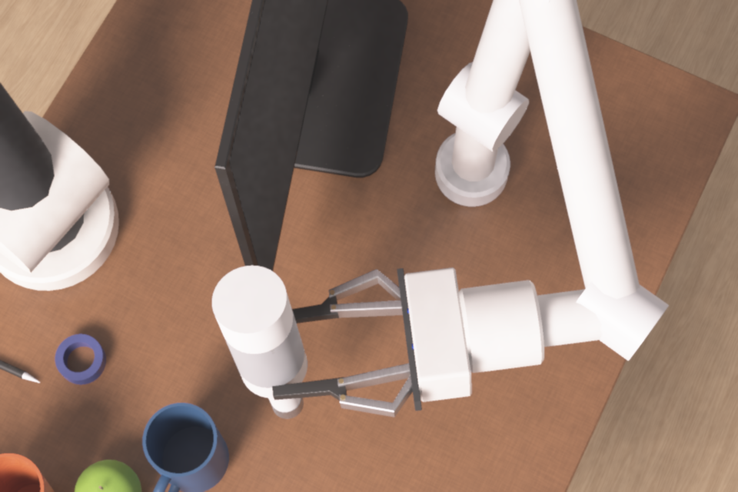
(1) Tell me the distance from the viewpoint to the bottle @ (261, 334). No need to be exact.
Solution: 1.1 m.
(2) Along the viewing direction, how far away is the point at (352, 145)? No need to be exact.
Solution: 1.4 m.
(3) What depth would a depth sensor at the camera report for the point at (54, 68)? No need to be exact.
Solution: 2.3 m.
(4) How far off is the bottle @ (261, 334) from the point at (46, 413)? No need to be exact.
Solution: 0.4 m.
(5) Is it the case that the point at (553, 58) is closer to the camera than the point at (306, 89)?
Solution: Yes.
